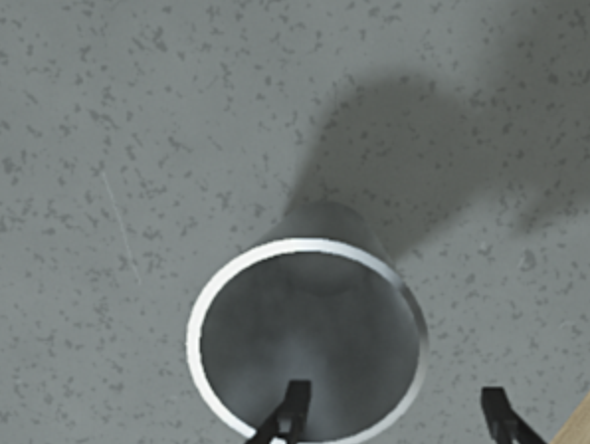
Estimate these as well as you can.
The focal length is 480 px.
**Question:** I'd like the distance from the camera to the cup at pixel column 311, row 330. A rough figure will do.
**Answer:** 216 millimeters.

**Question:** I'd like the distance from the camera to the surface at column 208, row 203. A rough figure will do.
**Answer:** 242 millimeters.

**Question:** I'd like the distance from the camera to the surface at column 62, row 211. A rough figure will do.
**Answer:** 251 millimeters.

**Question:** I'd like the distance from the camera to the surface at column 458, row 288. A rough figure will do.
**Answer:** 239 millimeters.

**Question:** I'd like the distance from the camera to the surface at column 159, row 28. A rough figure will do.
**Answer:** 224 millimeters.

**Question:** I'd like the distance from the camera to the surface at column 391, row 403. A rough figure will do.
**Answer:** 153 millimeters.

